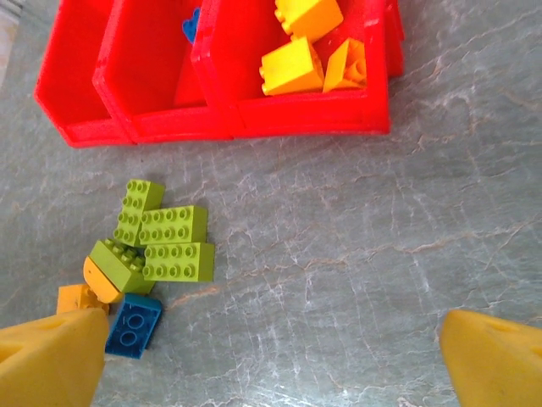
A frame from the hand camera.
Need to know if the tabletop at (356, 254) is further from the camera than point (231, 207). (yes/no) No.
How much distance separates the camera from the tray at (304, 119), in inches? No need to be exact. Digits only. 9
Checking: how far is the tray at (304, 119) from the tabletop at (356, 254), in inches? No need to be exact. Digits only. 4
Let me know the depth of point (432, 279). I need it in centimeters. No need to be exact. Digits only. 20
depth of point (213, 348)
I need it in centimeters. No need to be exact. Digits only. 26
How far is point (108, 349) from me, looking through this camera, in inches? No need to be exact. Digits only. 11
